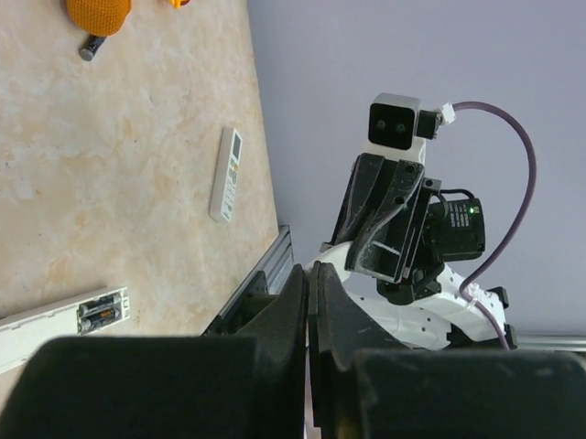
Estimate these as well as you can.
Q1. Is the loose battery to the gripper's left or to its right?
A1. left

Q2. Quick one: depth of the loose battery?
A2. 13.5 in

